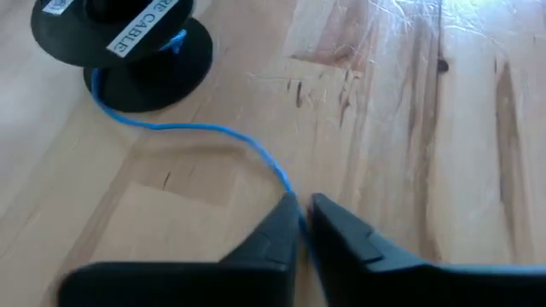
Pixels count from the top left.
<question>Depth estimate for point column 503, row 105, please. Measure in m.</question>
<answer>0.119 m.</answer>
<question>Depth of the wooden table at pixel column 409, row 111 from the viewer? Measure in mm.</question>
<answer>120 mm.</answer>
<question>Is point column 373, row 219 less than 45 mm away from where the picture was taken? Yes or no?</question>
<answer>No.</answer>
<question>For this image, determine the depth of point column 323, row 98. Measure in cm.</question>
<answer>12.5 cm.</answer>
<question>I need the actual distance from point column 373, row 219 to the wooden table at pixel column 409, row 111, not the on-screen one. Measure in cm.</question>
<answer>5.1 cm.</answer>
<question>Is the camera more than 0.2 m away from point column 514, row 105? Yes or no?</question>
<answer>No.</answer>
